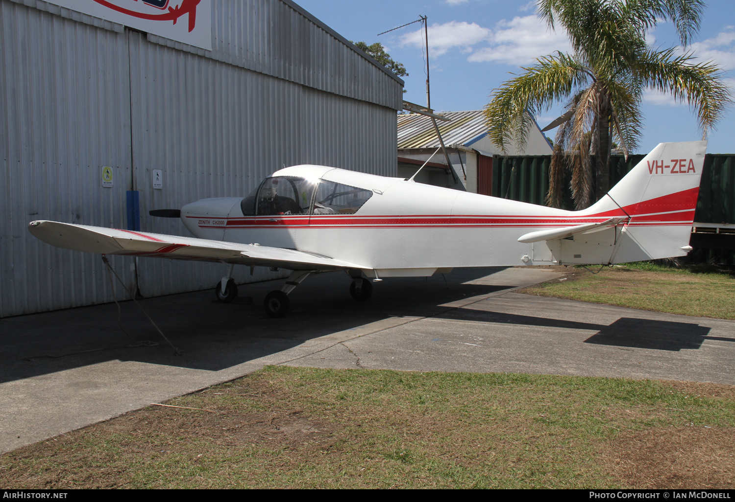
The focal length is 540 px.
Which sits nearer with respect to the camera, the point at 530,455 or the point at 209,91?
the point at 530,455

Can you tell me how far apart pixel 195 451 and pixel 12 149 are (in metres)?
6.84

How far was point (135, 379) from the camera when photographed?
5.00 meters

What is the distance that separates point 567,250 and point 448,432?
3947 mm

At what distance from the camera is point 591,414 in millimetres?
4098

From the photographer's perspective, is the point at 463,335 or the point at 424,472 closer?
the point at 424,472

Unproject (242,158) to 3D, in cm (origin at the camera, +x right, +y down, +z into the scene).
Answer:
(-277, -205, 1192)

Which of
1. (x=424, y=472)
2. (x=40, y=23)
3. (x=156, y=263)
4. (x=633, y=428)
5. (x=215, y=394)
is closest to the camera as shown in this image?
(x=424, y=472)

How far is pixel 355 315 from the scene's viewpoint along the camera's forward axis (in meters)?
8.48

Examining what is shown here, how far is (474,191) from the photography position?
21031 millimetres

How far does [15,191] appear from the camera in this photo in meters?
8.08

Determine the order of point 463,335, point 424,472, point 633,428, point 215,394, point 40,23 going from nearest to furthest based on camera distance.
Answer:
point 424,472
point 633,428
point 215,394
point 463,335
point 40,23

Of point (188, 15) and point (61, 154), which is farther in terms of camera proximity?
point (188, 15)

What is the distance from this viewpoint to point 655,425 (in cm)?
389

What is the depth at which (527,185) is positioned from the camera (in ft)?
60.2

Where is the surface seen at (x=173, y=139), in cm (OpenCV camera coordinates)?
(-377, -218, 1044)

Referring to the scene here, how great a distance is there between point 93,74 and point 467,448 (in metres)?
8.78

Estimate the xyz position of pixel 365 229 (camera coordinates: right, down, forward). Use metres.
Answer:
(-0.03, -0.32, 8.07)

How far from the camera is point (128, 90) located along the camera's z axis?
9.60m

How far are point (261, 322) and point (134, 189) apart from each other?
3.92 metres

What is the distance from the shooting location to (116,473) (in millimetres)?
3117

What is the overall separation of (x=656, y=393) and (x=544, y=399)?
1.02 metres

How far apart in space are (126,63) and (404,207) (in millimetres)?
5799
